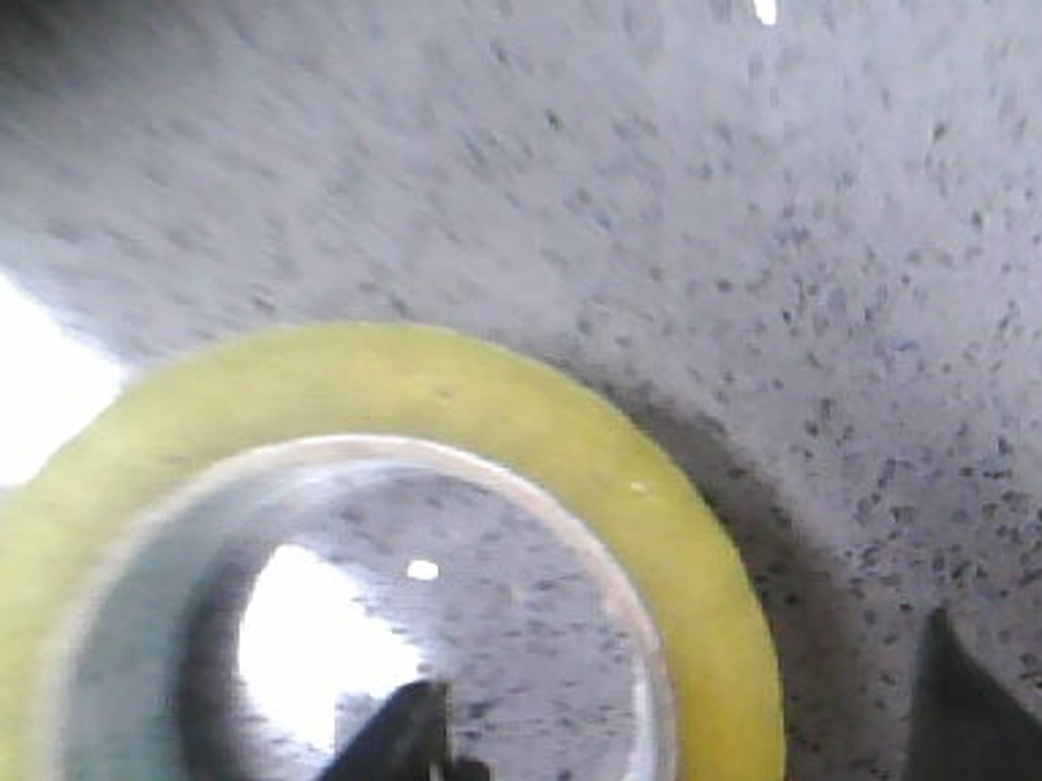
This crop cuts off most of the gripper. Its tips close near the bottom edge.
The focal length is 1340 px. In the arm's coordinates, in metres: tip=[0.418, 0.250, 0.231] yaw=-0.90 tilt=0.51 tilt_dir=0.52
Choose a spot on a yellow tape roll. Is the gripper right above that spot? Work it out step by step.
Yellow tape roll: pixel (352, 379)
Spot straight below the gripper: (661, 715)
Offset right in the image ~ -0.040 m
Offset up in the image ~ 0.043 m
Image right, in the arm's axes = (cos(yaw), sin(yaw)) = (cos(-0.90), sin(-0.90)) = (0.622, -0.783)
Image up, in the arm's axes = (-sin(yaw), cos(yaw)) = (0.783, 0.622)
Move = offset right * image right + offset up * image up = -0.040 * (0.622, -0.783) + 0.043 * (0.783, 0.622) = (0.009, 0.058) m
New position = tip + move = (0.418, 0.250) + (0.009, 0.058) = (0.427, 0.308) m
Distance to move = sqrt(0.009**2 + 0.058**2) = 0.059 m
Lined up (within 0.02 m)? 0.059 >= 0.02, so no
